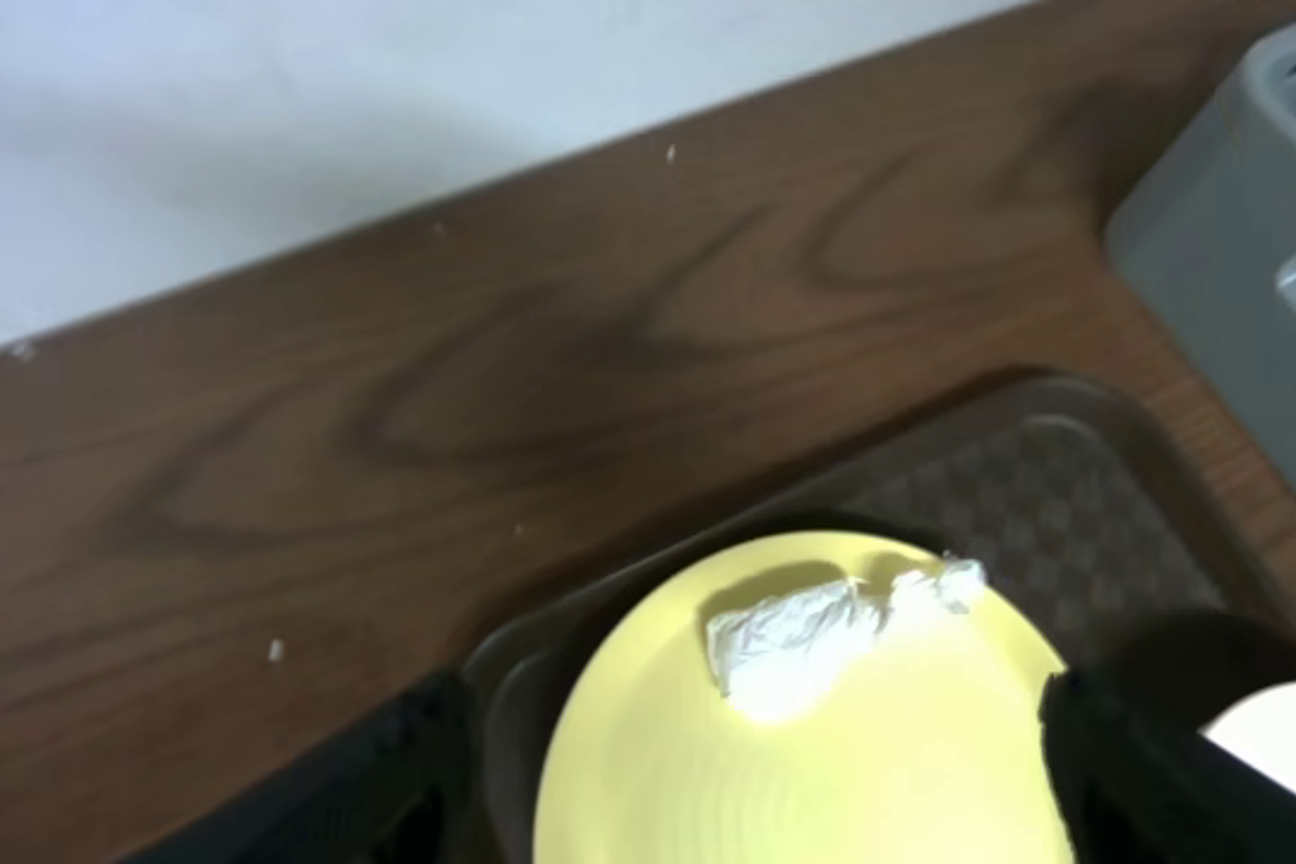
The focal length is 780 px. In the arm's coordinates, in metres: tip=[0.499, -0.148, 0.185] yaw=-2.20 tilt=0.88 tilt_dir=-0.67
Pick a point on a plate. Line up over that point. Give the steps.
Plate: pixel (802, 781)
Going straight down, the gripper lands at: (723, 757)
Offset right in the image ≈ 0.026 m
Offset up in the image ≈ -0.007 m
Image right, in the arm's axes = (cos(yaw), sin(yaw)) = (cos(-2.20), sin(-2.20)) = (-0.589, -0.808)
Image up, in the arm's axes = (-sin(yaw), cos(yaw)) = (0.808, -0.589)
Move = offset right × image right + offset up × image up = 0.026 × (-0.589, -0.808) + (-0.007) × (0.808, -0.589) = (-0.021, -0.017) m
Goal = tip + move = (0.499, -0.148) + (-0.021, -0.017) = (0.478, -0.165) m
Distance to move = √((-0.021)² + (-0.017)²) = 0.027 m
Already lined up (within 0.02 m)? 0.027 ≥ 0.02, so no
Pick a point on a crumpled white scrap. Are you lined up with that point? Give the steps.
Crumpled white scrap: pixel (814, 630)
Going straight down, the gripper lands at: (723, 757)
Offset right in the image ≈ 0.029 m
Offset up in the image ≈ 0.040 m
Image right, in the arm's axes = (cos(yaw), sin(yaw)) = (cos(-2.20), sin(-2.20)) = (-0.589, -0.808)
Image up, in the arm's axes = (-sin(yaw), cos(yaw)) = (0.808, -0.589)
Move = offset right × image right + offset up × image up = 0.029 × (-0.589, -0.808) + 0.040 × (0.808, -0.589) = (0.015, -0.047) m
Goal = tip + move = (0.499, -0.148) + (0.015, -0.047) = (0.514, -0.195) m
Distance to move = √(0.015² + (-0.047)²) = 0.049 m
Lined up (within 0.02 m)? 0.049 ≥ 0.02, so no
